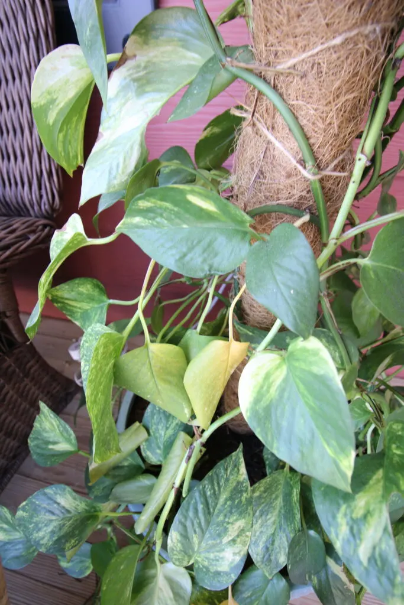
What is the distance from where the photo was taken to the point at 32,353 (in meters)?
0.87

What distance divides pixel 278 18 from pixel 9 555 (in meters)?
0.65

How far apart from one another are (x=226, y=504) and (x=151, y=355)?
0.57ft

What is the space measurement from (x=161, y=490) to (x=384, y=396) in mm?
275

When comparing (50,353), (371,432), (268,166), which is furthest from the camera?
(50,353)

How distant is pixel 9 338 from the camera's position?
2.72 ft

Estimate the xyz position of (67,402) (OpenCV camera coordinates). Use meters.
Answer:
(-0.32, 0.24, 0.95)

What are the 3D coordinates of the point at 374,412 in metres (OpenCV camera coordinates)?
(0.17, 0.11, 0.39)

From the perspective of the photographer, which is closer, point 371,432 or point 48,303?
point 371,432

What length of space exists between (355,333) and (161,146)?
549mm

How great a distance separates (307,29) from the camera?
27 centimetres

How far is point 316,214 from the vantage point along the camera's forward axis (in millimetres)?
372

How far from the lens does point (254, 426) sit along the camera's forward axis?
0.27 metres

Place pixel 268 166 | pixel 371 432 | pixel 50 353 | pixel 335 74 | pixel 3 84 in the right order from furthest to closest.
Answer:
pixel 50 353
pixel 3 84
pixel 371 432
pixel 268 166
pixel 335 74

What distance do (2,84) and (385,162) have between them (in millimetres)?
698

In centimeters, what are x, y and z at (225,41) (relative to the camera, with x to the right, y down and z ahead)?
(4, -45, 68)

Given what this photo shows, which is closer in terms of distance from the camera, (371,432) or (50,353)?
(371,432)

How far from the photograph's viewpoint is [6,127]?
0.73 metres

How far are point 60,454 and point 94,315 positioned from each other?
9.3 inches

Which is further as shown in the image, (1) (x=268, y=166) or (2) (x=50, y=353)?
(2) (x=50, y=353)

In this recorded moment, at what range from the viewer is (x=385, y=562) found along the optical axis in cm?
28

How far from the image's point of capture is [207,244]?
29cm

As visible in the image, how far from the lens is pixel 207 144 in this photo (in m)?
0.50
